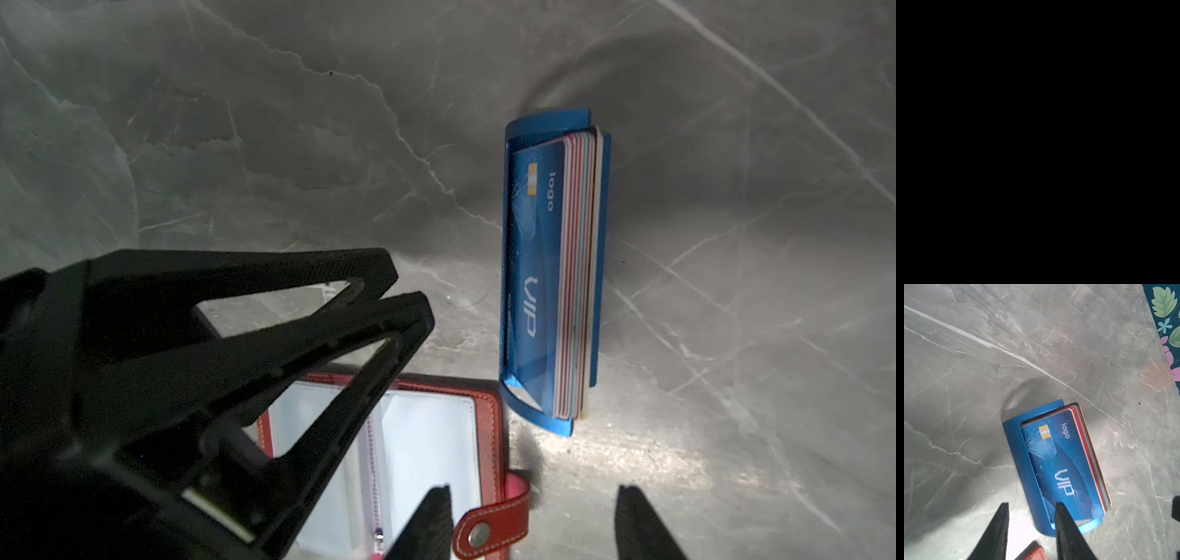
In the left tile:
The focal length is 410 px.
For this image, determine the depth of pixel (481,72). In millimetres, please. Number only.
186
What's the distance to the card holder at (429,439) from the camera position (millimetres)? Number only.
227
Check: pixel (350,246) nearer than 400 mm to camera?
Yes.
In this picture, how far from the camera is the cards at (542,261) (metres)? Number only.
0.147
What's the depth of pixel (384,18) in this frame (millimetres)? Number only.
206
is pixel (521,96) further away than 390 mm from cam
No.
